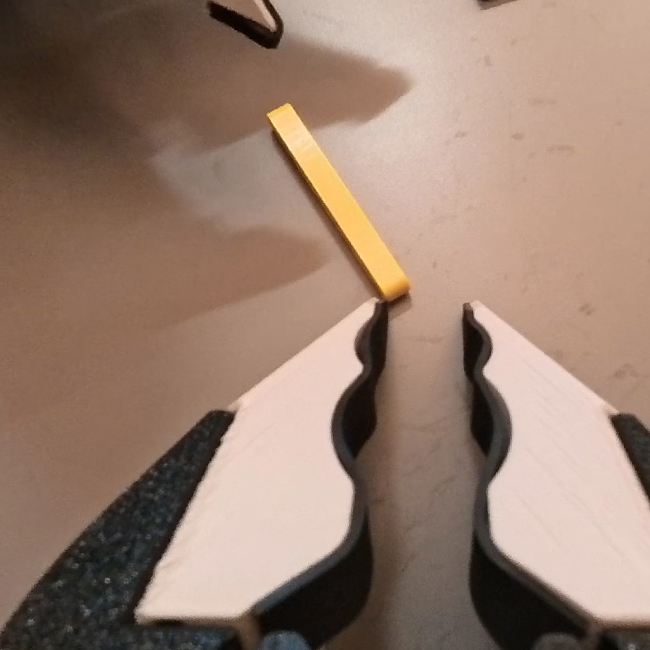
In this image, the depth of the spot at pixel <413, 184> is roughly 167 mm.
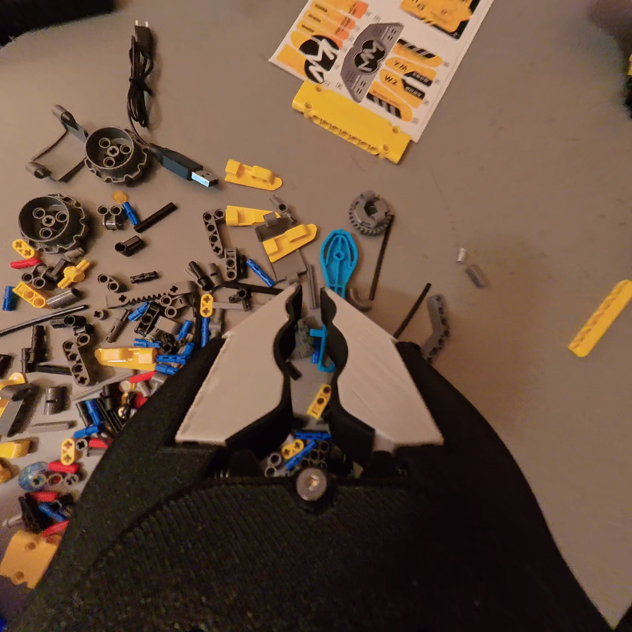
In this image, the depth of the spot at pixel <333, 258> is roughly 184 mm.
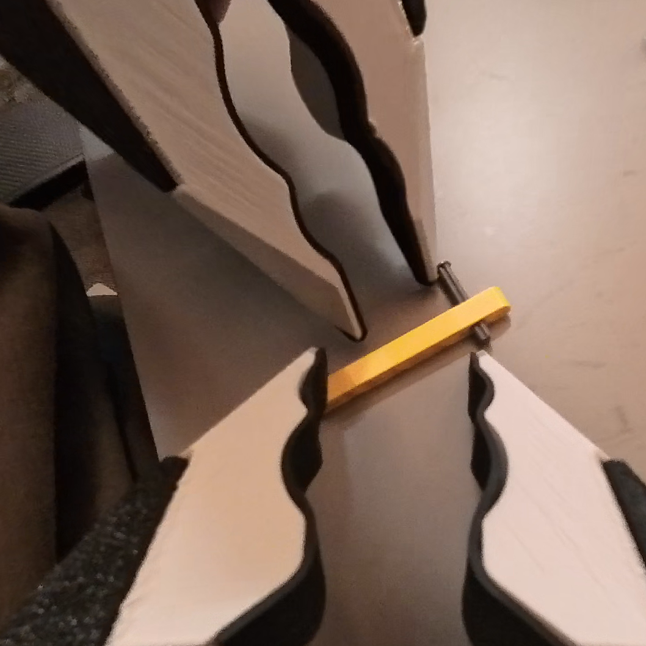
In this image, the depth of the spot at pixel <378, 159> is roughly 144 mm.
